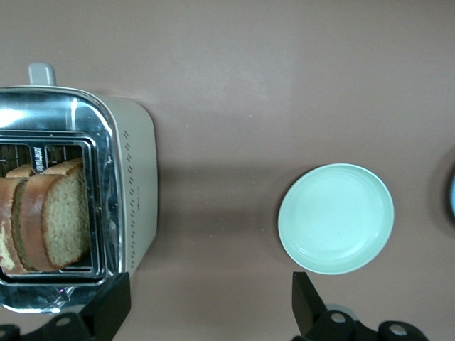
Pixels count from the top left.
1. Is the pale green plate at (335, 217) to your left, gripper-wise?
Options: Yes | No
No
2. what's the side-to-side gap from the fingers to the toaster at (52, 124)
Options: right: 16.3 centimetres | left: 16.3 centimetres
left: 16.3 centimetres
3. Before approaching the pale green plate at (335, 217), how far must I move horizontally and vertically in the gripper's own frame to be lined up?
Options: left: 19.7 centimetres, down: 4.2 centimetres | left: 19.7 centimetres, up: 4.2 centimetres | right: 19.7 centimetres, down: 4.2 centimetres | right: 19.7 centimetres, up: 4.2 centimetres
right: 19.7 centimetres, down: 4.2 centimetres
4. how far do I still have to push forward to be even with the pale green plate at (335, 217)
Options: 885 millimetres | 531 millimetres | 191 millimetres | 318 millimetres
318 millimetres
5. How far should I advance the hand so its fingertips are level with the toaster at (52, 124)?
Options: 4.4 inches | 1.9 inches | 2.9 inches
4.4 inches
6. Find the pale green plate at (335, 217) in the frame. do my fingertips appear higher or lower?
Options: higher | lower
lower
